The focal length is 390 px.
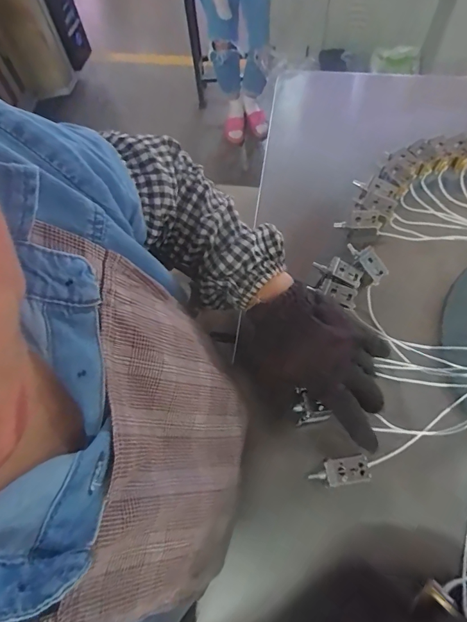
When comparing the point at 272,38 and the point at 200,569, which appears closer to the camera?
the point at 200,569

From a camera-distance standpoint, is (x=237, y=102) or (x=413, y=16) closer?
(x=413, y=16)

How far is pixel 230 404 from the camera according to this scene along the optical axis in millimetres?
329

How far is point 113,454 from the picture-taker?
209 mm

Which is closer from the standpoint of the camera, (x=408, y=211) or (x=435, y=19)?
(x=408, y=211)

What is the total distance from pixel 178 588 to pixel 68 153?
0.978ft

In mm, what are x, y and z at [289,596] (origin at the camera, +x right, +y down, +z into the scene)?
(54, 275, 376)

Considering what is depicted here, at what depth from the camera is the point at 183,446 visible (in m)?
0.286

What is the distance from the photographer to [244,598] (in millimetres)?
385

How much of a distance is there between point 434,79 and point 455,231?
345mm

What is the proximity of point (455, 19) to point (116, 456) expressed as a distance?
1.382m

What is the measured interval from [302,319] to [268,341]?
3.7 cm

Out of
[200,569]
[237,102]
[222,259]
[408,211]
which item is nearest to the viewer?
[200,569]

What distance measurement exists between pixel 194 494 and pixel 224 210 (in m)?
0.245

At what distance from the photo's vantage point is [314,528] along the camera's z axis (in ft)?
1.340

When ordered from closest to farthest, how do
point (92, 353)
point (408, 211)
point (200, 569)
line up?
point (92, 353) < point (200, 569) < point (408, 211)

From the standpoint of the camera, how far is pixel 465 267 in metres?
0.514

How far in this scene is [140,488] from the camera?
24.1 centimetres

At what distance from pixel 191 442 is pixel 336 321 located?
0.548 feet

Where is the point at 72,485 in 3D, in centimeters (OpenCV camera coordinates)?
(-7.9, 8.5, 19.2)

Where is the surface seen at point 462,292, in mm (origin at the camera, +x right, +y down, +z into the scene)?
(292, -23, 499)

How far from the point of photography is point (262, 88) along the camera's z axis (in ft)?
6.347

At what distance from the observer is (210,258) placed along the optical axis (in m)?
0.370
